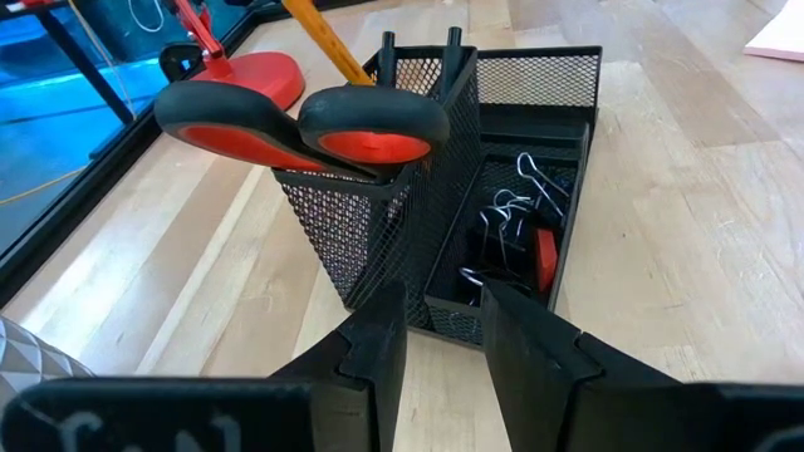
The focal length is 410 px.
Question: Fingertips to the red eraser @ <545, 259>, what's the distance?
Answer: Approximately 0.104 meters

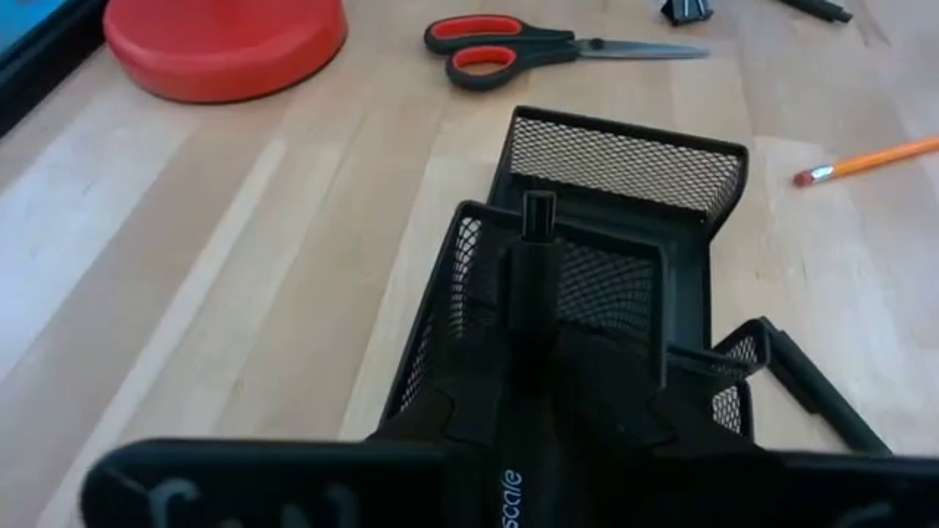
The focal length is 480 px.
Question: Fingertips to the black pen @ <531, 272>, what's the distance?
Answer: Approximately 0.023 meters

